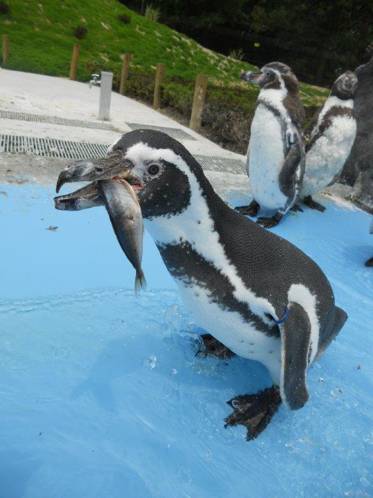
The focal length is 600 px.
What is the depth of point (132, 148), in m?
0.796
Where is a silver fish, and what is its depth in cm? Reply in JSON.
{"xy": [126, 222], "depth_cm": 72.7}
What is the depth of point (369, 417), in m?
1.021
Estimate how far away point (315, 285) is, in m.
0.922
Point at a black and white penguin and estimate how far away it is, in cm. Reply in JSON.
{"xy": [224, 270], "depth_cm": 88.4}
